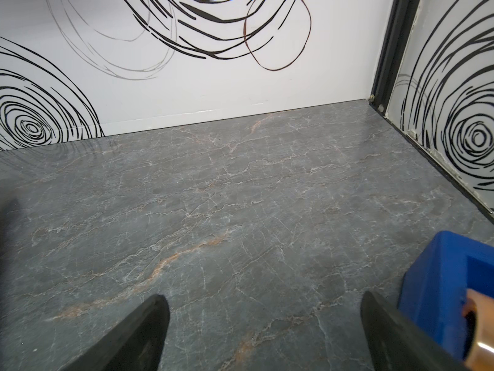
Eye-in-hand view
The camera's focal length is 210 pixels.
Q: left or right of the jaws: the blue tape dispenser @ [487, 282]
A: For the blue tape dispenser @ [487, 282], it's right.
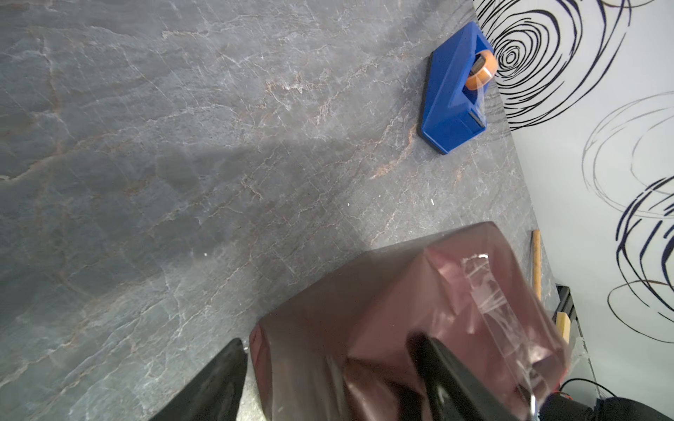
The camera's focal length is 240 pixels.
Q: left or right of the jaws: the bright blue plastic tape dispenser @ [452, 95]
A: For the bright blue plastic tape dispenser @ [452, 95], it's right.
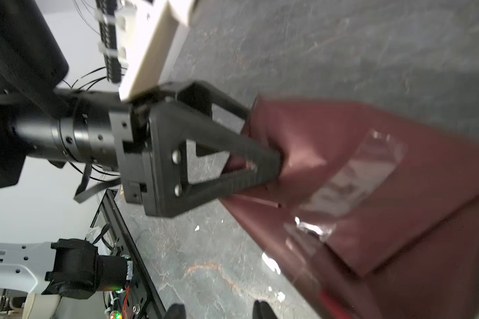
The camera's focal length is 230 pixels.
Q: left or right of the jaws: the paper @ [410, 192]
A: For the paper @ [410, 192], it's right.
